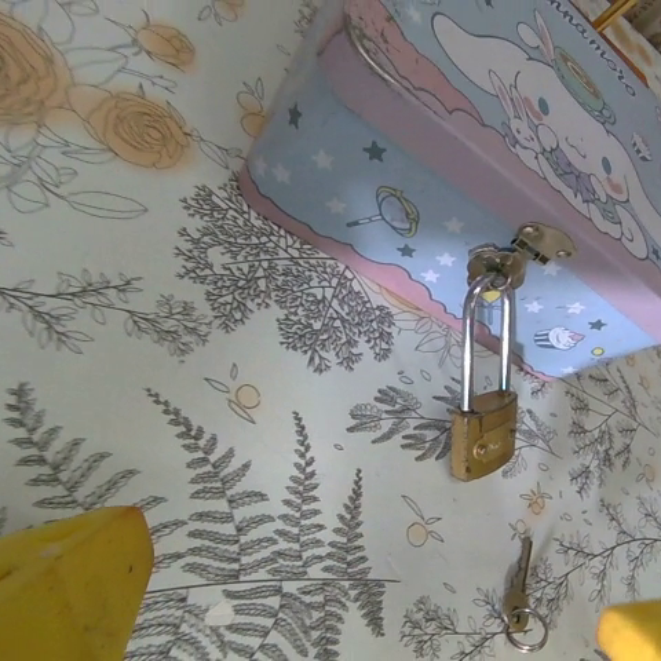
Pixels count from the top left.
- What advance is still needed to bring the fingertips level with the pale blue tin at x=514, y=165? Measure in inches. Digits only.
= 3.5
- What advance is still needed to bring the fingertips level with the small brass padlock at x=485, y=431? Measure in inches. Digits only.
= 3.4
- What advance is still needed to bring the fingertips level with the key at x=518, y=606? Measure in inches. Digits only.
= 2.5
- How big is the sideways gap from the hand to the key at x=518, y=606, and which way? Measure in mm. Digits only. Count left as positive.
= -39
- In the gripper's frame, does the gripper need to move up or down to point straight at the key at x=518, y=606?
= down
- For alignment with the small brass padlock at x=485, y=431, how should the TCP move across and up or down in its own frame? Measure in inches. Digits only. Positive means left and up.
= [-1.0, -1.7]
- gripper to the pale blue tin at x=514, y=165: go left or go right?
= right
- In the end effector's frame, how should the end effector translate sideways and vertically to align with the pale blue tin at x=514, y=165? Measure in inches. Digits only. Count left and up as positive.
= [-1.1, 1.9]
